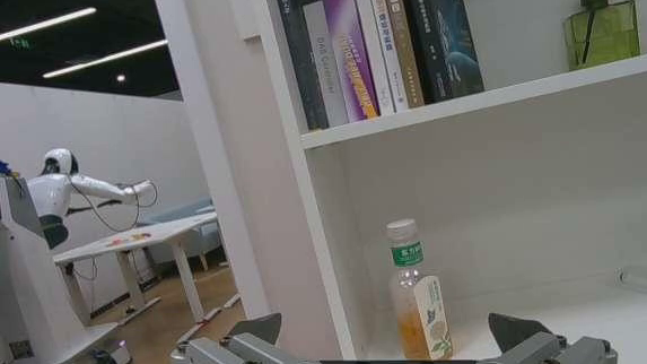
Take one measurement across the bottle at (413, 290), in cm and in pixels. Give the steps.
Real size ≈ 6.6 cm
Edge pixels: (391, 295), (439, 285)
Apparent size = sqrt((439 - 391)^2 + (295 - 285)^2) = 49 px
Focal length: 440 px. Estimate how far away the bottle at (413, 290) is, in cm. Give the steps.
Distance = focal length * real size / apparent size = 440 * 6.6 / 49 = 59.3 cm
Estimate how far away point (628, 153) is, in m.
0.72
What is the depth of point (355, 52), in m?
0.57
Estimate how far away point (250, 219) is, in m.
0.83
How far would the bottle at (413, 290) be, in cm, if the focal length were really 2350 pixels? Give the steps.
Distance = focal length * real size / apparent size = 2350 * 6.6 / 49 = 316.5 cm
